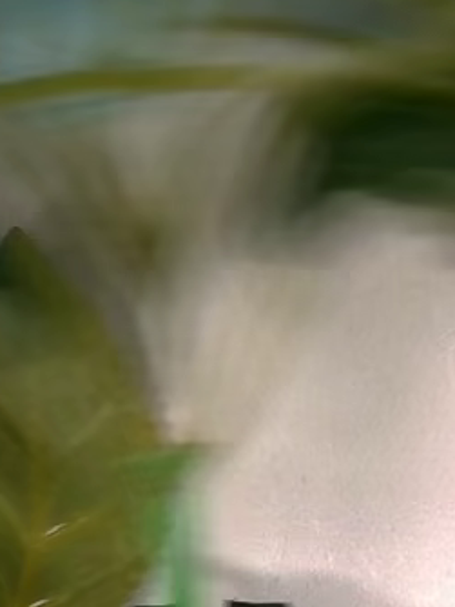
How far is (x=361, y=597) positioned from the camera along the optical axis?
11.4 cm

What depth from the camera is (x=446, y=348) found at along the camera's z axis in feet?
0.322

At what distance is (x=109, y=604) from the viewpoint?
120 millimetres

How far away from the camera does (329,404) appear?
0.337ft

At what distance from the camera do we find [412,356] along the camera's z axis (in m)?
0.099

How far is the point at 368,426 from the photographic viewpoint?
0.104 m

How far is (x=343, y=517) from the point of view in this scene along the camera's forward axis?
10.9cm
